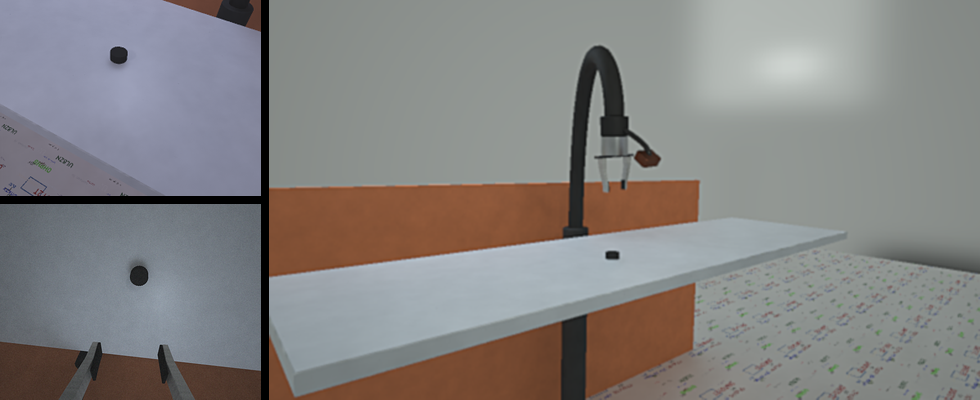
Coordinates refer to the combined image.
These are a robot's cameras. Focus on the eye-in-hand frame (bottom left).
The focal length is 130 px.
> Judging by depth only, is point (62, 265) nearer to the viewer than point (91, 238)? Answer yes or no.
no
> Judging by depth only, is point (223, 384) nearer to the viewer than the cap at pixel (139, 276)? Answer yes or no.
no
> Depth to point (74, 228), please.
Maybe 0.229 metres.
